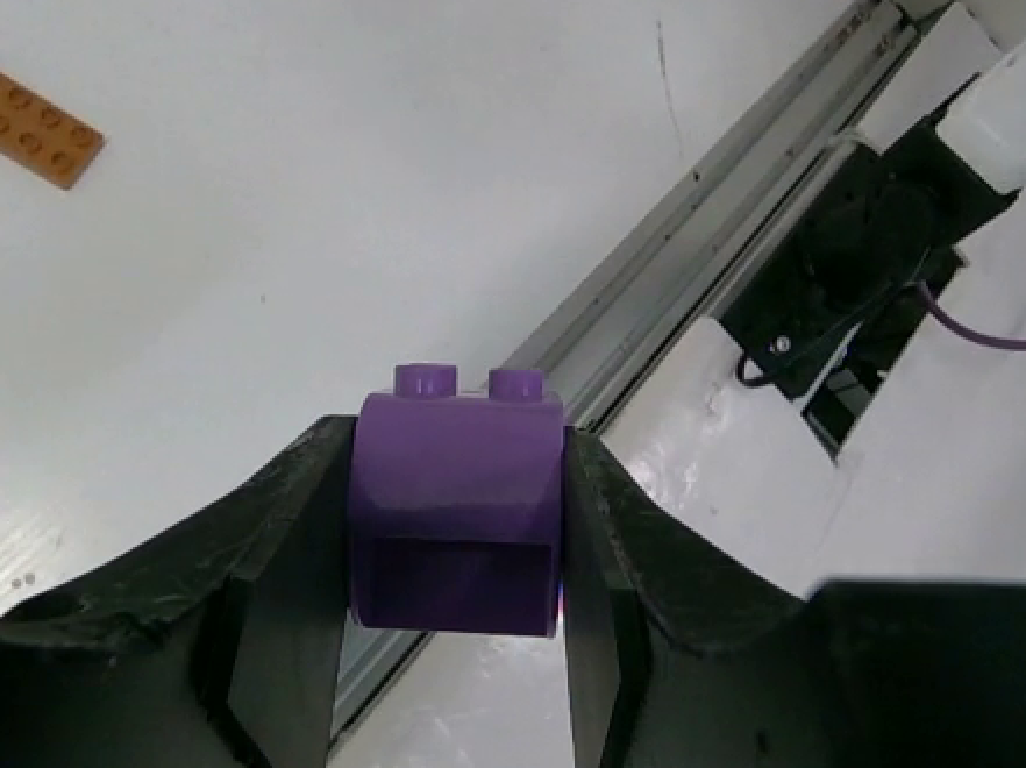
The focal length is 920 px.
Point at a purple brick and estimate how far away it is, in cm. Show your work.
Location: (454, 478)
Edges: (449, 628), (460, 396)
Size in pixels = sqrt((460 - 449)**2 + (628 - 396)**2) = 232 px
Real size ~ 3.6 cm
Depth = focal length * real size / size in pixels = 920 * 3.6 / 232 = 14.3 cm
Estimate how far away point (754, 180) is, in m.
0.62
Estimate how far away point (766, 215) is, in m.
0.61
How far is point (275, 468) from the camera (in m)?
0.12
